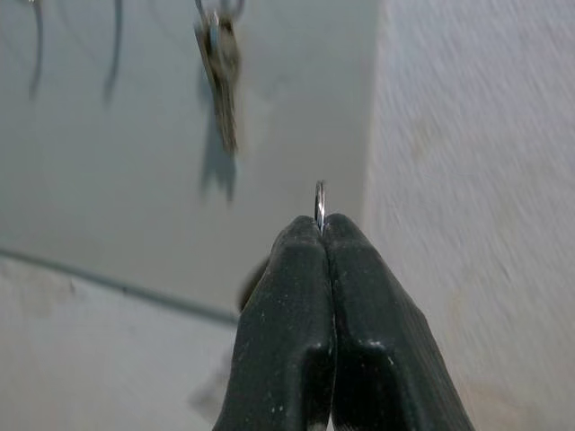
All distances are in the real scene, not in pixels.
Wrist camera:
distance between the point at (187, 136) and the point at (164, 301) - 10.4 centimeters
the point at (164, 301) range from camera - 22.0 centimeters
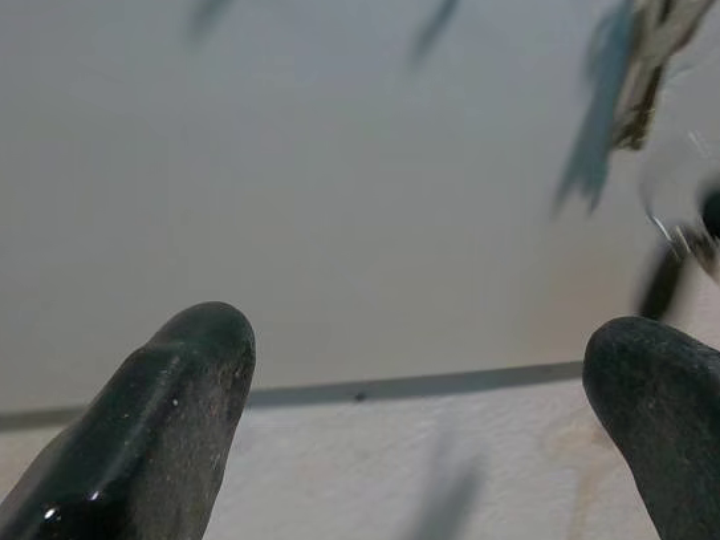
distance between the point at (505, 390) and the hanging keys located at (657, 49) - 14.2 centimeters
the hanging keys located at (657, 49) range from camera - 18.2 centimeters
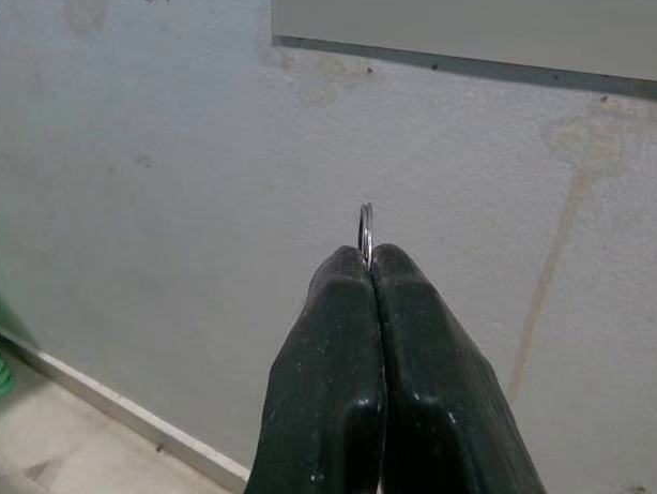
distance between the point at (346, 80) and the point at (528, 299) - 24.2 centimeters
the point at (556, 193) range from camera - 32.2 centimeters
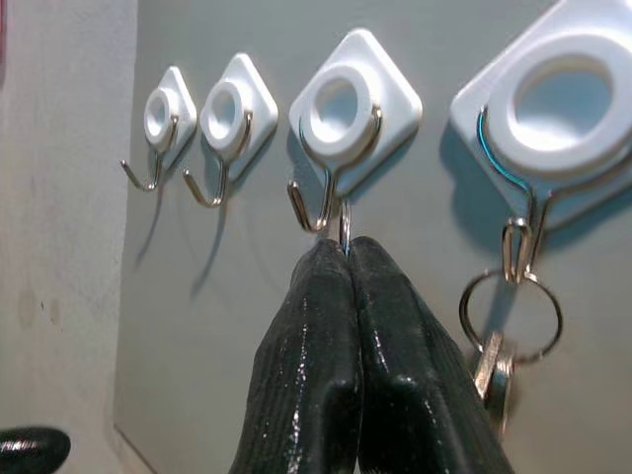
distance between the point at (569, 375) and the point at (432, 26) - 9.4 centimeters
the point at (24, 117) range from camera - 46.4 centimeters
